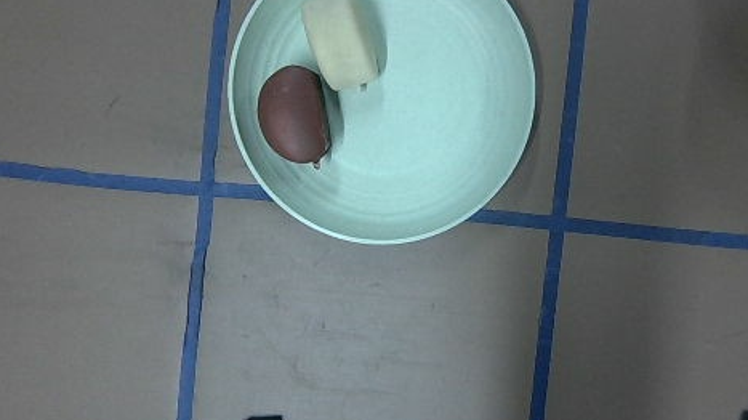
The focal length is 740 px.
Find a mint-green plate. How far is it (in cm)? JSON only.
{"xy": [430, 141], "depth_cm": 50.4}
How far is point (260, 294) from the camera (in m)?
0.51
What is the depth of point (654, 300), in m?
0.51
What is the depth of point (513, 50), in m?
0.49
